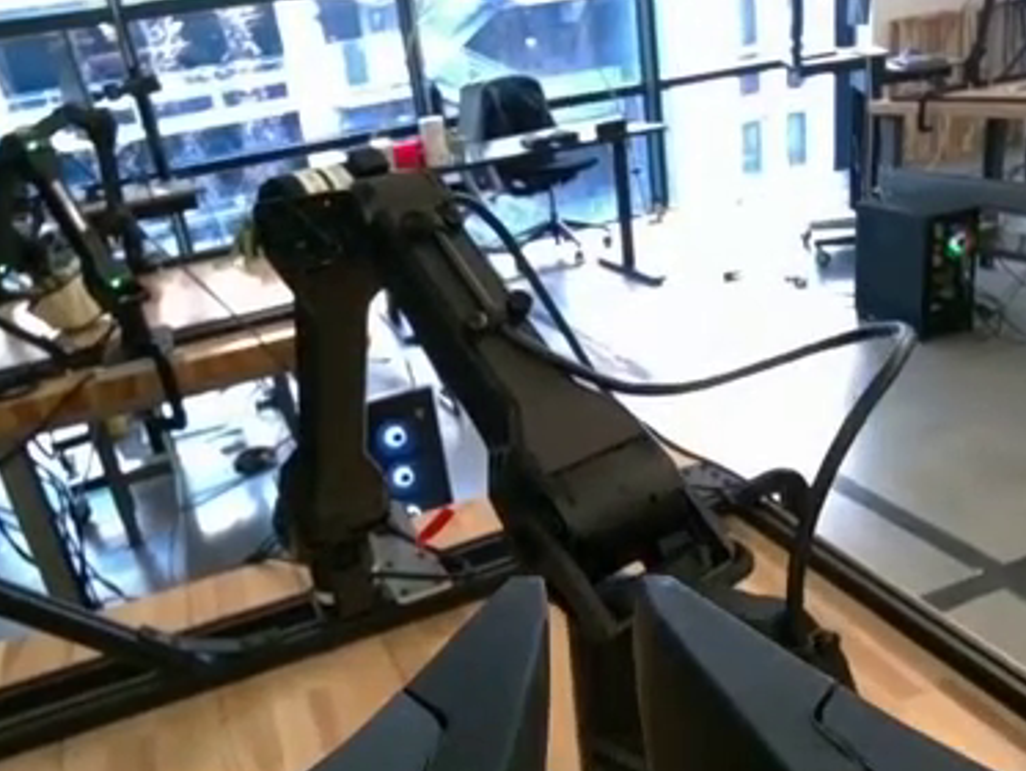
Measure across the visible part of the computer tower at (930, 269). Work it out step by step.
Real size ~ 43.1 cm
Edges: (857, 267), (975, 271)
Size in the image = sqrt((975 - 857)**2 + (271 - 267)**2) = 118 px
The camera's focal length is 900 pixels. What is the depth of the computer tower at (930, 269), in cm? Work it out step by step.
Depth = focal length * real size / size in the image = 900 * 43.1 / 118 = 328.7 cm
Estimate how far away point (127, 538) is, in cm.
261.3
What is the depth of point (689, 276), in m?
4.592
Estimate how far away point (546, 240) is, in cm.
499.1
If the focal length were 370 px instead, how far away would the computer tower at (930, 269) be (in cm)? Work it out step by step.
Depth = focal length * real size / size in the image = 370 * 43.1 / 118 = 135.1 cm
